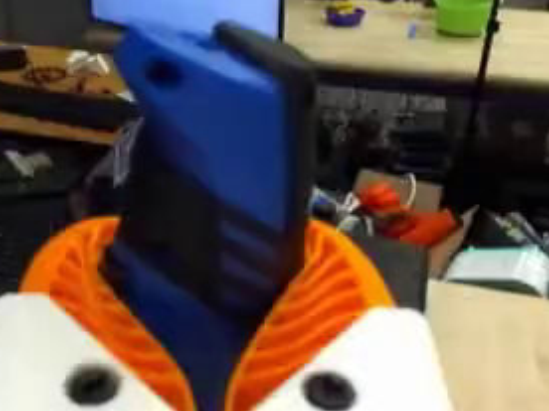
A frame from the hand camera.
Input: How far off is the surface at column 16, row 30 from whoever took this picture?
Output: The distance from the camera to the surface at column 16, row 30 comes out to 3.12 metres.
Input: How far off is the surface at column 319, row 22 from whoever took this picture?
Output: The distance from the camera to the surface at column 319, row 22 comes out to 2.42 metres.
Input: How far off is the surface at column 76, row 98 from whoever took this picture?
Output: The distance from the camera to the surface at column 76, row 98 comes out to 1.58 metres.
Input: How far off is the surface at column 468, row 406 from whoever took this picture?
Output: The distance from the camera to the surface at column 468, row 406 comes out to 0.72 metres.
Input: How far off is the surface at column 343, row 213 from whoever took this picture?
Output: The distance from the camera to the surface at column 343, row 213 comes out to 1.12 metres.
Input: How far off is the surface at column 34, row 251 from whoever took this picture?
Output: The distance from the camera to the surface at column 34, row 251 comes out to 0.88 metres.
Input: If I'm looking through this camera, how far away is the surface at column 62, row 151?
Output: The scene depth at the surface at column 62, row 151 is 1.44 metres.
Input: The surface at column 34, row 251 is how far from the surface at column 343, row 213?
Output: The straight-line distance between the surface at column 343, row 213 and the surface at column 34, row 251 is 0.47 metres.
